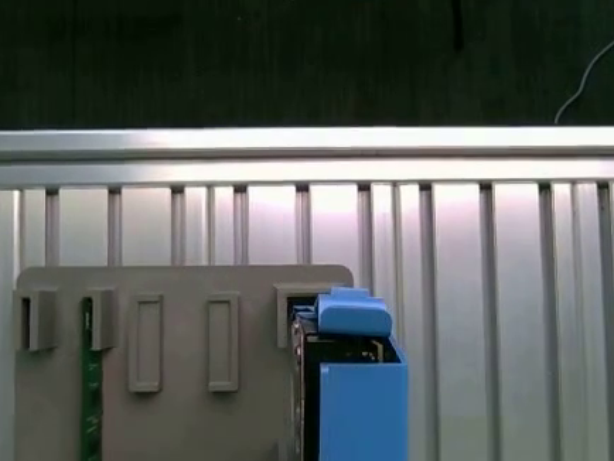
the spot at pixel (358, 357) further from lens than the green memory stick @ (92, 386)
nope
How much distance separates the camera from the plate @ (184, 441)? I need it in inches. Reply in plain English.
The estimated depth of the plate @ (184, 441) from the camera is 13.0 in.
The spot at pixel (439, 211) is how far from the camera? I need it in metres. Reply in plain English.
The z-distance from the camera to the spot at pixel (439, 211) is 0.362 m.
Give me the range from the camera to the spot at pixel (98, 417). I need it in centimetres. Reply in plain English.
The estimated depth of the spot at pixel (98, 417) from the camera is 32.5 cm.
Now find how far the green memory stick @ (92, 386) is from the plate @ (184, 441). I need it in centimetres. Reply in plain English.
A string stretched from the plate @ (184, 441) to the green memory stick @ (92, 386) would measure 6.4 cm.
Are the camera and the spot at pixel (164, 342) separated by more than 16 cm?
yep
